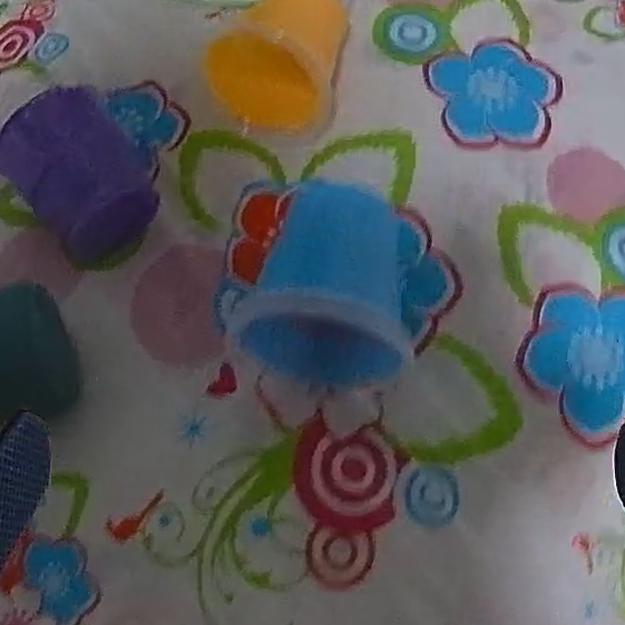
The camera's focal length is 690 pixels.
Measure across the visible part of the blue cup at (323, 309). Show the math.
Real span ≈ 9.3 cm
Opposite edges: (275, 373), (398, 212)
Span in pixels = √((398 − 275)² + (373 − 212)²) = 203 px
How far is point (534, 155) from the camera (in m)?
0.38
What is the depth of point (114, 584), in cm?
26.3
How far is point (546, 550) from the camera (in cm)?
26.7
